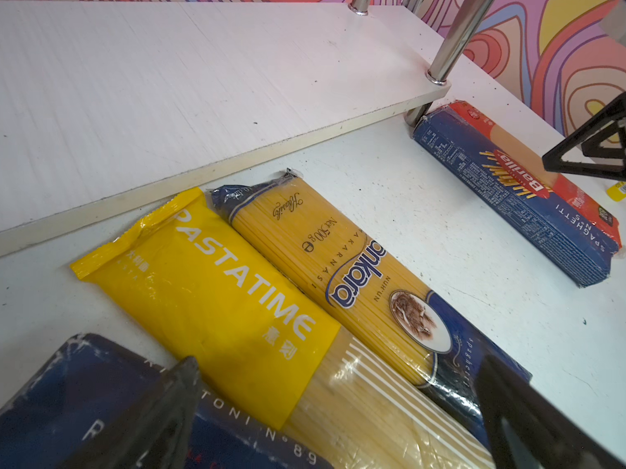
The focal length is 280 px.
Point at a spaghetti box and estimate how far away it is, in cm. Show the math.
Pixel: (536, 211)
Endpoints: (500, 215), (533, 175)
Span in the image = sqrt((533 - 500)^2 + (215 - 175)^2) = 52 px
Actual span ≈ 6.1 cm
Distance from the camera = focal length * actual span / span in the image = 280 * 6.1 / 52 = 32.8 cm
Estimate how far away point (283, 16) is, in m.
0.33
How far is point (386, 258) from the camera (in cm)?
24.6
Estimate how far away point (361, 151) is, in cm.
34.2
